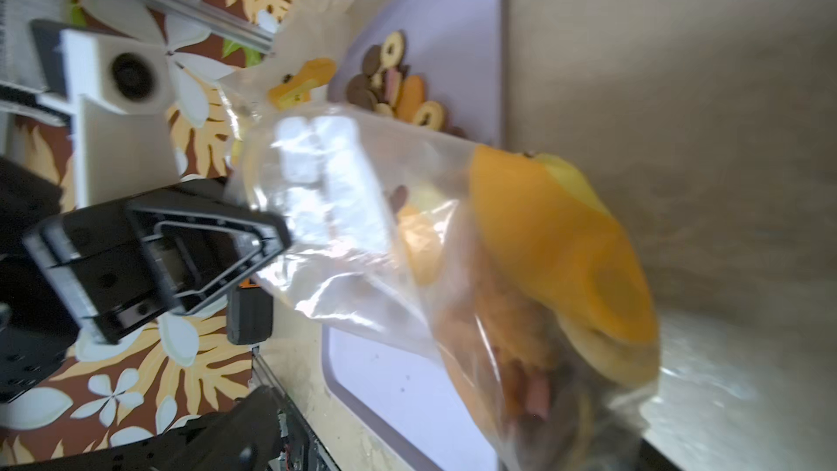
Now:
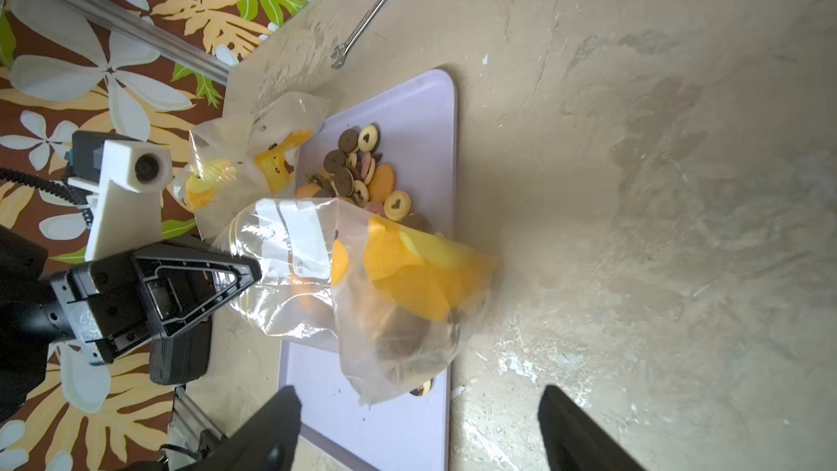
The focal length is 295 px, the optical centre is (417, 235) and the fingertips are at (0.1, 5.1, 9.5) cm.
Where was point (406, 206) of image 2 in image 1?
[439, 120]
